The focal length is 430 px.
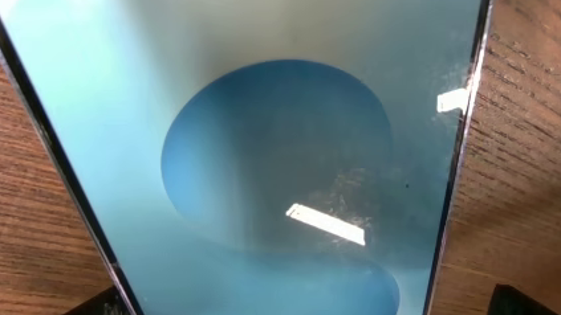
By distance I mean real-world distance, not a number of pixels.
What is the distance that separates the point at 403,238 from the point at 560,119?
0.046m

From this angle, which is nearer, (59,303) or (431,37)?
(431,37)

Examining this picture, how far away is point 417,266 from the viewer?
0.358 feet

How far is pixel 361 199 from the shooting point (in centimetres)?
9.1

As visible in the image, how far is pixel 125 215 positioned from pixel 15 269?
0.028 m

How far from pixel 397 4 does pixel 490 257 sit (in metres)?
0.085

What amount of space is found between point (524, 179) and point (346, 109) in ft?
0.188

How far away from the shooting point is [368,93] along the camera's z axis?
7.8cm

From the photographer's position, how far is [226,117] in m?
0.075

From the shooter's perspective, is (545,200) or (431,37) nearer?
(431,37)

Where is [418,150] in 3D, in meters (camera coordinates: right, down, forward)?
(0.029, -0.002, 0.088)

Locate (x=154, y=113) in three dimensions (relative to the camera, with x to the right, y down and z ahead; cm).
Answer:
(-2.1, -0.7, 7.3)

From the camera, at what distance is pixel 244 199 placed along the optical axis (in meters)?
0.085

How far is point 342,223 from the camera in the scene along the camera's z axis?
93 mm

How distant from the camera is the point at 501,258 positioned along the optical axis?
122 mm

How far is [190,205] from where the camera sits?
0.083 metres

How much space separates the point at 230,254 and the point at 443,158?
0.165ft

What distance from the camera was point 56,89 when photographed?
0.070 m

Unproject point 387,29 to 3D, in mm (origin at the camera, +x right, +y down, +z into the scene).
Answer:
(18, -22, 71)

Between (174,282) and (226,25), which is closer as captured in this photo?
(226,25)
